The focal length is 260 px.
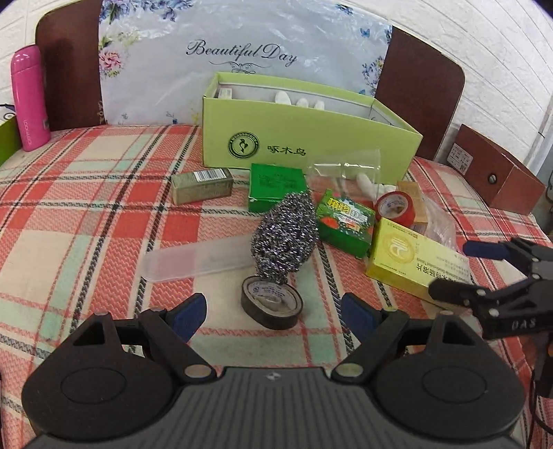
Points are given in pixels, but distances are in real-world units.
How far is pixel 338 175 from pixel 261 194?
0.127m

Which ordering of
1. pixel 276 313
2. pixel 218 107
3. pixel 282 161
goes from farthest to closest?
pixel 282 161 > pixel 218 107 > pixel 276 313

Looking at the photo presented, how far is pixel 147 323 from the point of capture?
8.2cm

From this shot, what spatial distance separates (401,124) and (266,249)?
0.296 meters

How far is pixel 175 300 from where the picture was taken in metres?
0.175

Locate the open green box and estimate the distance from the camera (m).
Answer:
(303, 138), 0.277 m

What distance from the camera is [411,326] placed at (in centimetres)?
8.4

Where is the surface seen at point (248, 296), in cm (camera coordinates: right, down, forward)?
(-1.7, 4.2, 16.8)

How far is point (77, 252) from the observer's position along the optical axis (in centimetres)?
17.9

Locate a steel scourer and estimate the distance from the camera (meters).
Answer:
(284, 238), 0.177 meters

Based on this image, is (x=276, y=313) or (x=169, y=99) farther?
(x=169, y=99)

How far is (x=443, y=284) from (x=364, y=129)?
194 millimetres

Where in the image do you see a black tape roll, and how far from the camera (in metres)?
(272, 306), 0.167 metres

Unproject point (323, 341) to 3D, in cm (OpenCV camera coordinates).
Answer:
(3.6, 7.7, 17.0)

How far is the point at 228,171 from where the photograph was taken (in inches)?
10.12

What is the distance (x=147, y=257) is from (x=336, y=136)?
23.6cm

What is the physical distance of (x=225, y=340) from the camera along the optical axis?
0.160 m

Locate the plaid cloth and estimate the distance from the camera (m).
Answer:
(86,214), 0.209 m

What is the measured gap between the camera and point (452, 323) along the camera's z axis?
0.075 metres

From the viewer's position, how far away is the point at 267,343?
0.537 ft

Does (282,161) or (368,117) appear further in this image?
(368,117)
